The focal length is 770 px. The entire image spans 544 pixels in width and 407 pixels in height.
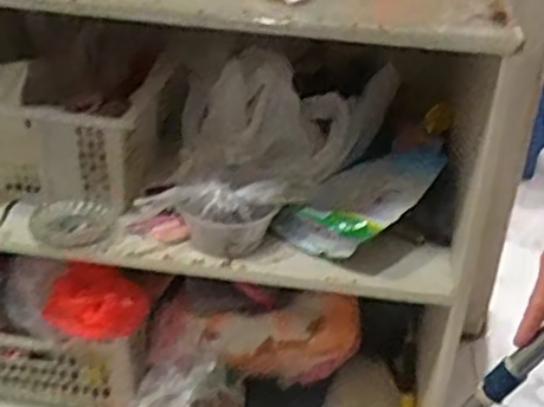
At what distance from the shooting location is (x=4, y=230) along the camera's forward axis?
1.093 m

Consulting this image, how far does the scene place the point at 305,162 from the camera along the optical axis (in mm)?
1166

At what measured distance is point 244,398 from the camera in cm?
127.3

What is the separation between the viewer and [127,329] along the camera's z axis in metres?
1.112

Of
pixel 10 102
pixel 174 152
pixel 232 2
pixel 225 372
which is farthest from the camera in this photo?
pixel 174 152

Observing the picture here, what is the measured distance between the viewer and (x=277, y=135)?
1134 mm

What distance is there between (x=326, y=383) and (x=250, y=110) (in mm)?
497

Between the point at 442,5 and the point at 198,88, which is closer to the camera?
the point at 442,5

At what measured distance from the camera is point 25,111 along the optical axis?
104.5cm

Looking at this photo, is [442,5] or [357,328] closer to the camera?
[442,5]

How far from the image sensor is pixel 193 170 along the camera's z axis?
1185mm

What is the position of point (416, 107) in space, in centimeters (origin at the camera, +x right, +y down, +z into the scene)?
(23.2, -15.5, 122.7)

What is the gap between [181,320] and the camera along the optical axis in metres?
1.284

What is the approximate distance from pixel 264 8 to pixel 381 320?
0.662 metres

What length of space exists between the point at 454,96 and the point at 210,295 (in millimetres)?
520

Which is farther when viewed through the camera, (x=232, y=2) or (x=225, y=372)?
(x=225, y=372)

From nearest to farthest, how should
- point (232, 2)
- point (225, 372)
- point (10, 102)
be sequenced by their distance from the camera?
1. point (232, 2)
2. point (10, 102)
3. point (225, 372)

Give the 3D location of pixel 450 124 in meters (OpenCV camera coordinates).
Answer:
(0.285, -0.126, 1.218)

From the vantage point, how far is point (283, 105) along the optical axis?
44.25 inches

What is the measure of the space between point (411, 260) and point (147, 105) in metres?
0.456

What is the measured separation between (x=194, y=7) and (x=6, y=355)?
26.67 inches

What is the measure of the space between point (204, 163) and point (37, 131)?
257mm

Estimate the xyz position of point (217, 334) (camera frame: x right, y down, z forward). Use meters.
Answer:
(-0.092, 0.220, 1.287)
